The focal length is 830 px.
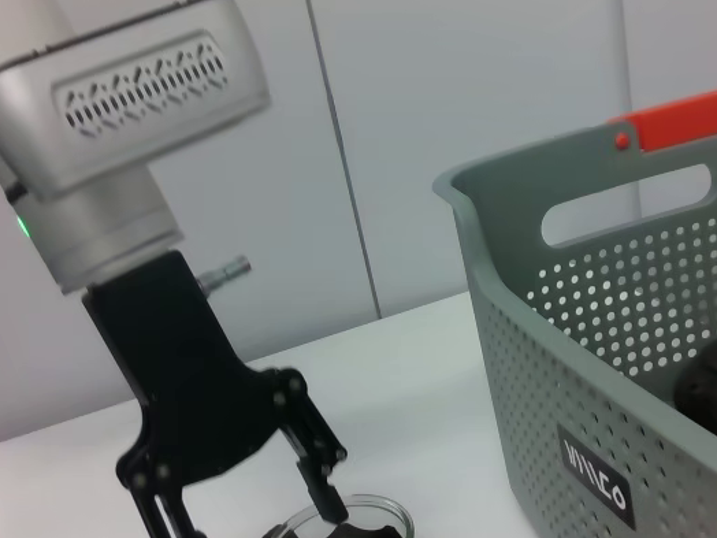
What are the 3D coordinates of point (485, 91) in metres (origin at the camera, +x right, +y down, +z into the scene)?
(0.111, -0.156, 0.733)

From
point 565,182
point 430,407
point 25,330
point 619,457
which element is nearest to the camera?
point 619,457

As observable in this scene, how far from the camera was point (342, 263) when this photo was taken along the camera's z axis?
753 mm

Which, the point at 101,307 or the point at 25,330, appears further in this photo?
the point at 25,330

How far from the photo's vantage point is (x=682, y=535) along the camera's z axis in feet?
0.861

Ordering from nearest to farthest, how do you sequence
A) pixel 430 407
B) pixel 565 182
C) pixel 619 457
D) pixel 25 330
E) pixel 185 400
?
pixel 619 457 < pixel 185 400 < pixel 565 182 < pixel 430 407 < pixel 25 330

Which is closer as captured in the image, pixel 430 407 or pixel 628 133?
pixel 628 133

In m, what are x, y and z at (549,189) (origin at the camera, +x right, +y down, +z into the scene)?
(0.109, -0.045, 0.471)

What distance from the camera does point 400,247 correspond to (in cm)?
76.2

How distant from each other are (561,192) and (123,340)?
10.27 inches

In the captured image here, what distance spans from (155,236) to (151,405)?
70 mm

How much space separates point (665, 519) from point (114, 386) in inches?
22.10

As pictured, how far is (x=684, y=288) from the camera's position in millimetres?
508

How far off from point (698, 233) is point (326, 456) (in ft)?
0.889

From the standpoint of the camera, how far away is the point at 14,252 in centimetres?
68.3

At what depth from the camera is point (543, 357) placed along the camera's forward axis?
335 millimetres

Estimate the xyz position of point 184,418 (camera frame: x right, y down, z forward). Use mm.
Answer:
(-73, 62, 348)

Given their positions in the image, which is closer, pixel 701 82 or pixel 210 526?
pixel 210 526

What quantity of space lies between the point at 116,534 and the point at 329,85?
15.14 inches

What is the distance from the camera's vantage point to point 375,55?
0.700 metres

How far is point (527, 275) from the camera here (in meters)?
0.479

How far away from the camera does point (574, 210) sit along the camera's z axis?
80.0cm

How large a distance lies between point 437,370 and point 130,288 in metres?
0.357
